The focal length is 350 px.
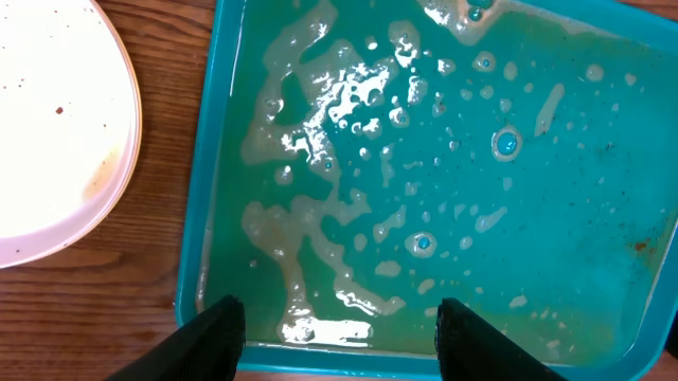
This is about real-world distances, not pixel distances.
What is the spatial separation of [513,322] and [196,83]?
0.30 metres

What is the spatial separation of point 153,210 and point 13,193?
0.08 meters

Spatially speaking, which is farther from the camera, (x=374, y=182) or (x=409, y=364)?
(x=409, y=364)

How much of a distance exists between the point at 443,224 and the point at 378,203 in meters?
0.05

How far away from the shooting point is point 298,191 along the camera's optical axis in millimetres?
235

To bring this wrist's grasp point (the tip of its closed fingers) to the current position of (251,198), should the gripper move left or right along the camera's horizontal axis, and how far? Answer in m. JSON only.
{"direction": "left", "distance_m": 0.059}

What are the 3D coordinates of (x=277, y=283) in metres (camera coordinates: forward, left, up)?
(0.244, 0.046, -0.065)

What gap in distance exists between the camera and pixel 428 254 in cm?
26.0

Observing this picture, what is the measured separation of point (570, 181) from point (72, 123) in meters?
0.35

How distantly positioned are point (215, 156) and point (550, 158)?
0.809ft

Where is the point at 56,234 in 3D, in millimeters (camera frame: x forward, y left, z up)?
(205, 171, -26)

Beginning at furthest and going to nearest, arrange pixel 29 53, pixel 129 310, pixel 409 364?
pixel 409 364 → pixel 129 310 → pixel 29 53

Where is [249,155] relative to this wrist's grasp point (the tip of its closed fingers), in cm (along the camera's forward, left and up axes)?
(13.1, 5.9, 5.8)

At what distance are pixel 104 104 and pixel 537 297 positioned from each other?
34.6 centimetres

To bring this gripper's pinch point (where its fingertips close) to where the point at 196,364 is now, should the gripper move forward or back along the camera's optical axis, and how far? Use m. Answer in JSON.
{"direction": "back", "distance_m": 0.029}

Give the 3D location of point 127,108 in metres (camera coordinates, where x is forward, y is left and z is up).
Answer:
(0.199, 0.125, 0.048)

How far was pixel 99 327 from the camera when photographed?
235 mm

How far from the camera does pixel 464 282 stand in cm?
27.0

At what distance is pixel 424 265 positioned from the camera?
0.26m

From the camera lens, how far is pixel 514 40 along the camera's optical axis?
241mm

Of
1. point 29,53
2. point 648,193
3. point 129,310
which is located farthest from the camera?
point 648,193

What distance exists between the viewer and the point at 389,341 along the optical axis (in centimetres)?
26.6

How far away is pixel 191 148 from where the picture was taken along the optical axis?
22.6 centimetres

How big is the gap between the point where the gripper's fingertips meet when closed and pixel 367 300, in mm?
171

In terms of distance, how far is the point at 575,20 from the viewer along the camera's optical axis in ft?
0.80

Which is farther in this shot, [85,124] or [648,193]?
[648,193]
